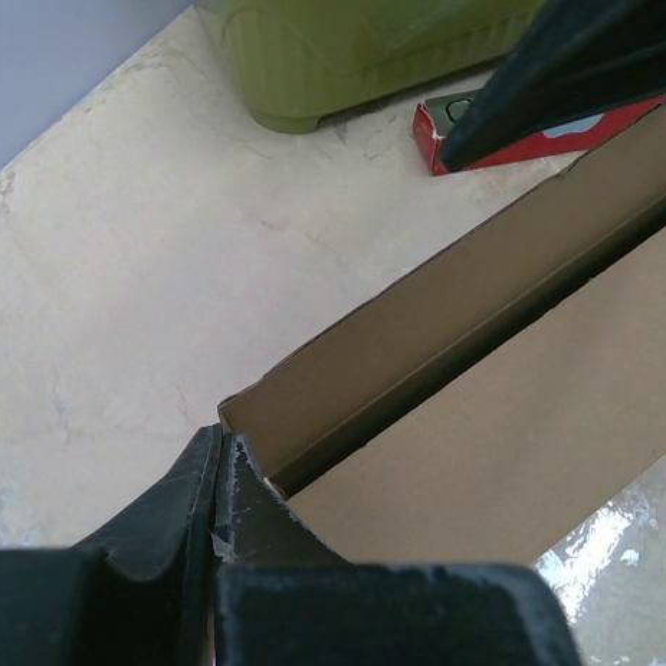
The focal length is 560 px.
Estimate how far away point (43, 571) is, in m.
0.033
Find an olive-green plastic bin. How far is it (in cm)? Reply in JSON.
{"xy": [307, 61], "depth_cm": 42.8}
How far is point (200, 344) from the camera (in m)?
0.427
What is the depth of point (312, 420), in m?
0.174
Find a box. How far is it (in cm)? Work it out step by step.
Position in the image: (472, 410)
Edges: (454, 244), (622, 488)
Size in pixels = √((622 − 454)² + (488 − 244)²) = 296 px
True size ≈ 9.8 cm
Depth = focal length × true size ÷ size in pixels = 560 × 9.8 ÷ 296 = 18.5 cm
